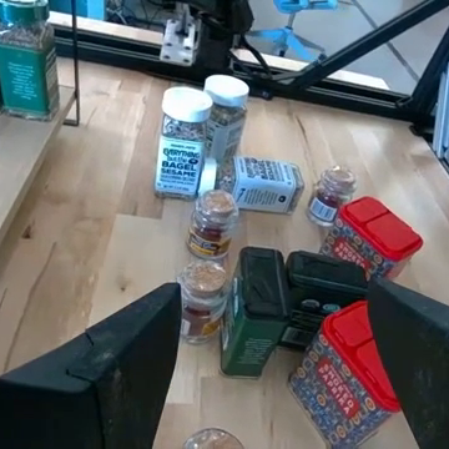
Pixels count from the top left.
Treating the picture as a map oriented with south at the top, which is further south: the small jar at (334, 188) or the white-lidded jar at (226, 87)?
the white-lidded jar
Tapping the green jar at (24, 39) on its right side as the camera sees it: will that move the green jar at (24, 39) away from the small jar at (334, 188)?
yes
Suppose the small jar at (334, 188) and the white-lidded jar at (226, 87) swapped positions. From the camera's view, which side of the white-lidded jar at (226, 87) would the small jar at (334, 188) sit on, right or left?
left
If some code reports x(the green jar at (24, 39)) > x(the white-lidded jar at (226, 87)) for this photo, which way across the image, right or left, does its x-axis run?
left
